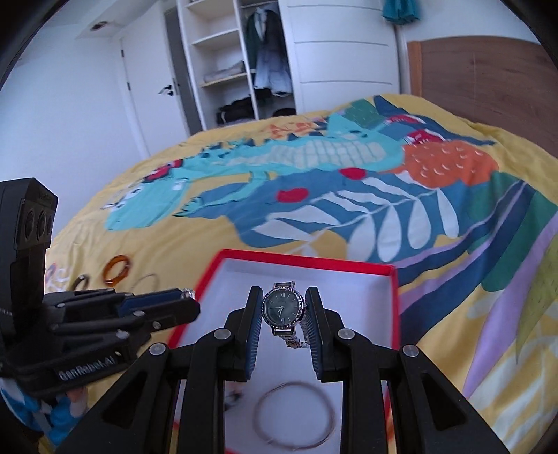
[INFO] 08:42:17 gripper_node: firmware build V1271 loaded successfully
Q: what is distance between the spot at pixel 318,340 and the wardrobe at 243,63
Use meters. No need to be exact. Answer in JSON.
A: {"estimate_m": 1.75}
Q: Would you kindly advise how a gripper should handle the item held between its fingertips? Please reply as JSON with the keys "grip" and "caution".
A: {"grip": "gentle but steady", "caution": "avoid scratching the face or dropping it"}
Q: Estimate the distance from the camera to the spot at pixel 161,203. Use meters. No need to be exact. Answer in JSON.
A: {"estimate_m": 0.50}
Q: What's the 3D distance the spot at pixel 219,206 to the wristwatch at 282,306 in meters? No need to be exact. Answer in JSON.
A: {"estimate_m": 0.35}
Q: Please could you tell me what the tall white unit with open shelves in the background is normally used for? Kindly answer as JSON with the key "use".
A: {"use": "storing clothes and other belongings"}
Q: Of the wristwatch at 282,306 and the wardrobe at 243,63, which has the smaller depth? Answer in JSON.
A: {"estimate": "wristwatch"}
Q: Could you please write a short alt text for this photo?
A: A robot gripper works over a colourful patterned bedspread in a bedroom.
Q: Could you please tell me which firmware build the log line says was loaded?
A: Build V1271
